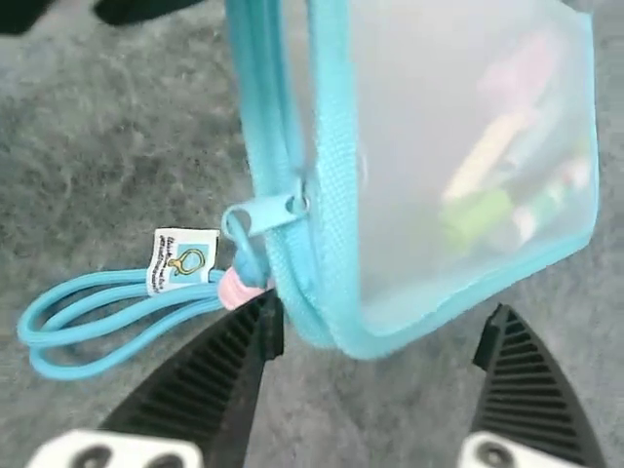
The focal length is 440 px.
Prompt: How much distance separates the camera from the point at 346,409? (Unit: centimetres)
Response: 21.7cm

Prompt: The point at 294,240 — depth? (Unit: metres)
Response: 0.120m

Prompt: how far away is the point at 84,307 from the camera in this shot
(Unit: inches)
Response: 7.3in

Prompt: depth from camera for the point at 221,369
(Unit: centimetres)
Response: 9.8cm

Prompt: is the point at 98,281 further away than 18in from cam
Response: No

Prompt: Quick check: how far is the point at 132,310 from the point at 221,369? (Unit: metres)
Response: 0.105m

